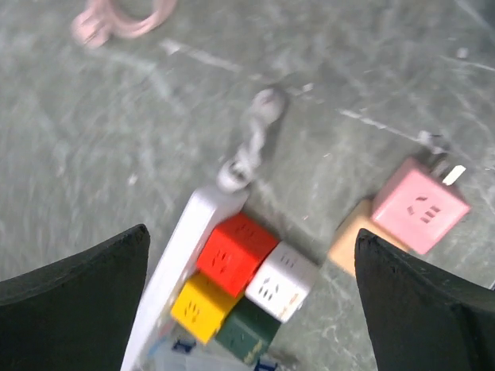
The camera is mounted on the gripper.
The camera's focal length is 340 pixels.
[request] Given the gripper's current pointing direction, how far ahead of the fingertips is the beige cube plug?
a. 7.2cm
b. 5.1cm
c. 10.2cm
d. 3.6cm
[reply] c. 10.2cm
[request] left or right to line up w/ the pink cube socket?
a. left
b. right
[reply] b. right
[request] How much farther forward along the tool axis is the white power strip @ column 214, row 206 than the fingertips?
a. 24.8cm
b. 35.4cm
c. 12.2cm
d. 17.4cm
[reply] c. 12.2cm
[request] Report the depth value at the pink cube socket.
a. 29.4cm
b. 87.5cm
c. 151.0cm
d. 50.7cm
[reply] a. 29.4cm
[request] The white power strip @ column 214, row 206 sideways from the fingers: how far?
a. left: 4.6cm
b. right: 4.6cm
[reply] a. left: 4.6cm
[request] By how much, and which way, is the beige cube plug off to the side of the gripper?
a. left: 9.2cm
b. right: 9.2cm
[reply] b. right: 9.2cm
